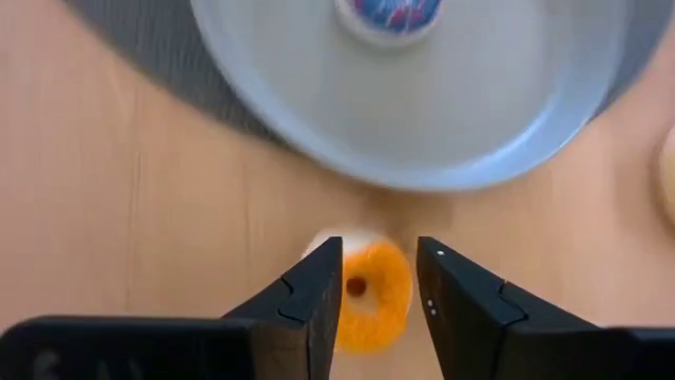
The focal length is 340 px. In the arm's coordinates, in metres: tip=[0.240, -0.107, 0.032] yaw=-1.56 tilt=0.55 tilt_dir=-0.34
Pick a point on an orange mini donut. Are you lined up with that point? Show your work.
Orange mini donut: at (371, 296)
Where the gripper would land: (356, 253)
Offset right in the picture ~ 0.007 m
Offset up in the picture ~ -0.016 m
Picture right, in the arm's axes = (cos(yaw), sin(yaw)) = (cos(-1.56), sin(-1.56)) = (0.011, -1.000)
Picture up, in the arm's axes = (-sin(yaw), cos(yaw)) = (1.000, 0.011)
Move = offset right * picture right + offset up * picture up = 0.007 * (0.011, -1.000) + (-0.016) * (1.000, 0.011) = (-0.016, -0.007) m
New position = tip + move = (0.240, -0.107) + (-0.016, -0.007) = (0.224, -0.114) m
Length of the move = sqrt((-0.016)**2 + (-0.007)**2) = 0.017 m
Lined up (within 0.02 m)? 0.017 < 0.02, so yes
